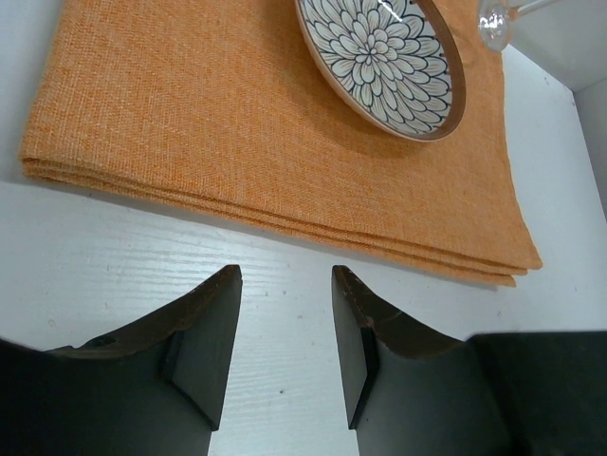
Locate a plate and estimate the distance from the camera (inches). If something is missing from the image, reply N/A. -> <379, 59>, 14 inches
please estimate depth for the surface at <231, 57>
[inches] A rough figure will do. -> 10 inches
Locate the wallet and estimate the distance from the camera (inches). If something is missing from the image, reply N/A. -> N/A
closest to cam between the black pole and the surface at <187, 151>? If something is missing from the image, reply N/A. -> N/A
